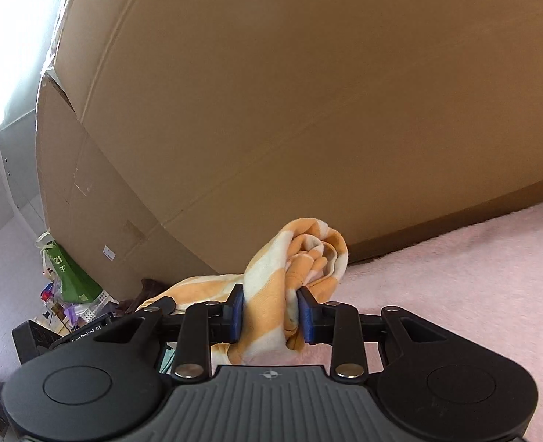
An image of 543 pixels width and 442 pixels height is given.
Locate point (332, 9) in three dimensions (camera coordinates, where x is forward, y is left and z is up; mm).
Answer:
(150, -43, 150)

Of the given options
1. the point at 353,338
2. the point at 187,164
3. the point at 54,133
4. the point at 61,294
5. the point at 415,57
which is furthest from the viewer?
the point at 61,294

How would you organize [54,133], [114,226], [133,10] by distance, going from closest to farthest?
[133,10] → [54,133] → [114,226]

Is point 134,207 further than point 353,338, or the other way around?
point 134,207

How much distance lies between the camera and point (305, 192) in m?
0.283

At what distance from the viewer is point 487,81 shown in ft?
0.443

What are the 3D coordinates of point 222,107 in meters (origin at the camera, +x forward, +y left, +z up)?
(0.245, 0.047, 0.108)

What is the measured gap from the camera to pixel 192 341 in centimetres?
7.0

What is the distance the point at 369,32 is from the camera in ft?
0.500

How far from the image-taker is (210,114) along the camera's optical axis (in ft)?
0.836

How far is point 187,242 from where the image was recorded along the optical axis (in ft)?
1.410

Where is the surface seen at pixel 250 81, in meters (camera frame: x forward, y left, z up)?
(0.216, 0.019, 0.120)

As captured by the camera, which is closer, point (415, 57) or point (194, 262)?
point (415, 57)

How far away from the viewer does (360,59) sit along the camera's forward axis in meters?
0.170

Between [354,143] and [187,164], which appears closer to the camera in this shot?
[354,143]

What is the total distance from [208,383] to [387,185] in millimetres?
234

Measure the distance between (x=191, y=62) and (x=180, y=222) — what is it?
24.4cm

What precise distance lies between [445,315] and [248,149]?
0.233m

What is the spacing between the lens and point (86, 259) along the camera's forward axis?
2.484 ft

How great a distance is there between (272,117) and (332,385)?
0.733 ft

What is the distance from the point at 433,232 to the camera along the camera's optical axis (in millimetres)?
254

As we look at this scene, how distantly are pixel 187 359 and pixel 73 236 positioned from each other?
32.86 inches

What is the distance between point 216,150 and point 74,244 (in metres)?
0.730
